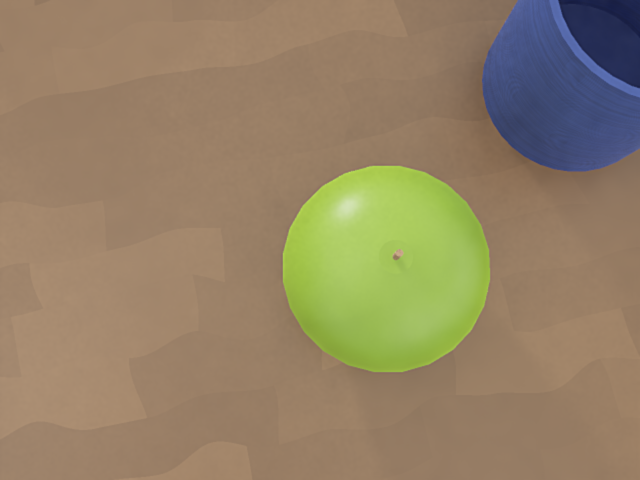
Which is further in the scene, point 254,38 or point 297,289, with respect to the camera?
point 254,38

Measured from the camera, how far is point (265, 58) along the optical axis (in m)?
0.313

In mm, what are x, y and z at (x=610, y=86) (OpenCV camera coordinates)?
(98, -52, 218)

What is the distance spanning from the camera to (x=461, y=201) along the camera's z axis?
9.63 inches

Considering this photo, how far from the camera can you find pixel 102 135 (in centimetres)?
30.7

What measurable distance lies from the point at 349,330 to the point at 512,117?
0.127 meters

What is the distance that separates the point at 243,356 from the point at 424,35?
0.575 ft

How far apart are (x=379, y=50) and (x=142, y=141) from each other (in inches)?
4.78

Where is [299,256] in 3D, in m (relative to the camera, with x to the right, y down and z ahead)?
(-0.007, 0.006, 0.238)

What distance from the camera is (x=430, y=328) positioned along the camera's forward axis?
8.96 inches

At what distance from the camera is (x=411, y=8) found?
31.7cm

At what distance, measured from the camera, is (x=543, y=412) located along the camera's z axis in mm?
289

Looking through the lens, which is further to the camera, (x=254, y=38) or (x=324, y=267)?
(x=254, y=38)

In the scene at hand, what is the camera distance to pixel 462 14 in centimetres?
31.6

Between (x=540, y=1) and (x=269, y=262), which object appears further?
(x=269, y=262)

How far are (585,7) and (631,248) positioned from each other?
0.118 meters

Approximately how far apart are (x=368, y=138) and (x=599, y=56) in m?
0.117

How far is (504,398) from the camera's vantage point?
290 millimetres

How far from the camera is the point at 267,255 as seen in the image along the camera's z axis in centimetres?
29.9

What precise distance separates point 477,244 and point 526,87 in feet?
0.236

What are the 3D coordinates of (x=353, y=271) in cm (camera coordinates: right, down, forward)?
(1.2, 1.1, 22.4)
